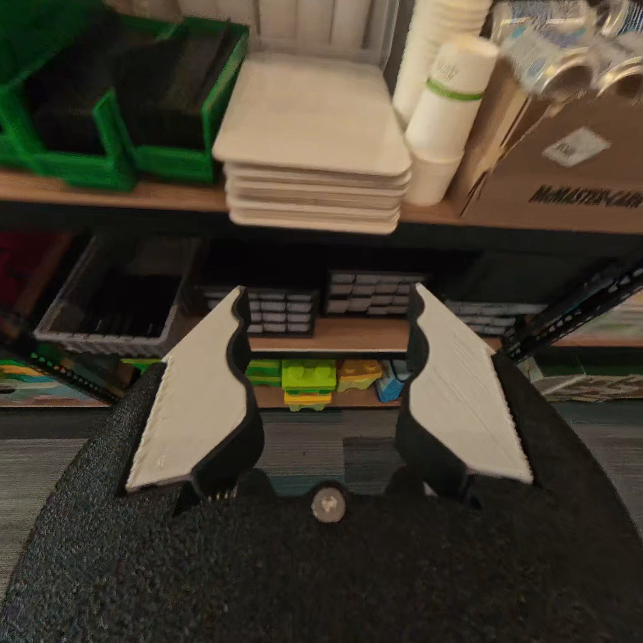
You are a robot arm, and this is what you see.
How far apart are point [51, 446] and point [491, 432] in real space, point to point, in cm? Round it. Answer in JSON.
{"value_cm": 174}
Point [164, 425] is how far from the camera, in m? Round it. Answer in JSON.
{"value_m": 0.07}
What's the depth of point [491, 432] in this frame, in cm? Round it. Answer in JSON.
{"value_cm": 7}
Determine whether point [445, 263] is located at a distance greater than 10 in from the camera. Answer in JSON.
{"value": true}
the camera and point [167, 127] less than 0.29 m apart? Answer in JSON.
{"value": false}
